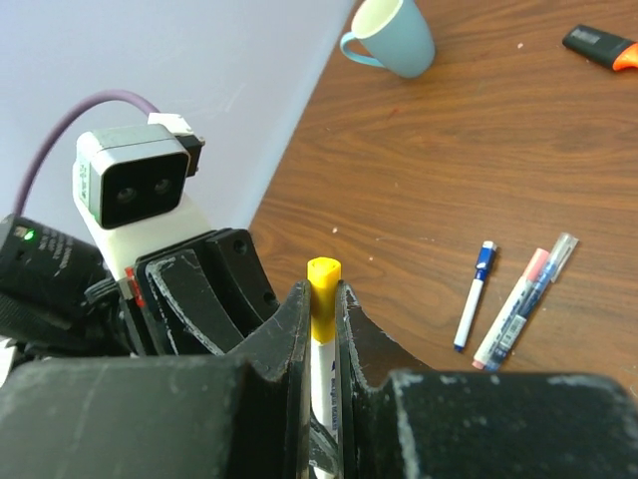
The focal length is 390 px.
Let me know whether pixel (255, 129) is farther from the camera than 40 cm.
yes
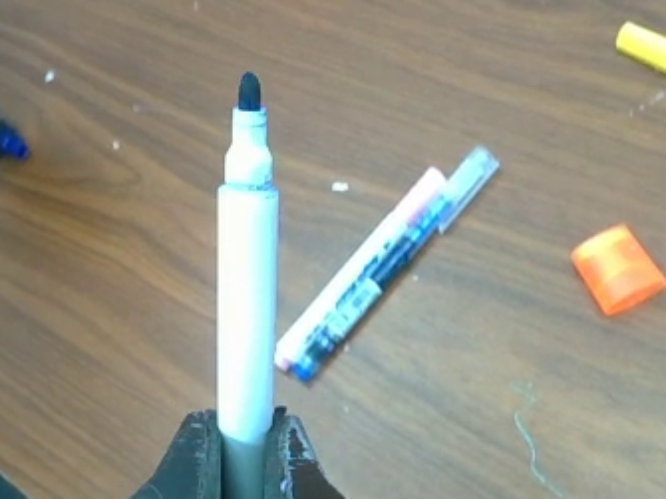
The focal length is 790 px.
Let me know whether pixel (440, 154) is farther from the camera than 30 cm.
yes
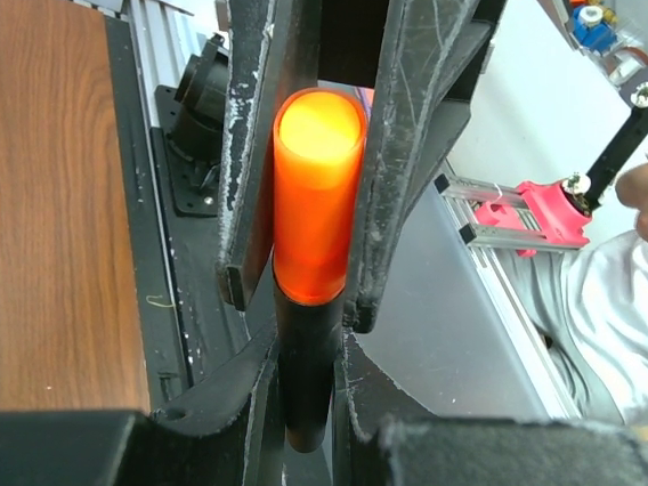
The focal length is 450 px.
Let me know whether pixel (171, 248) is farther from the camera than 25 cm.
yes
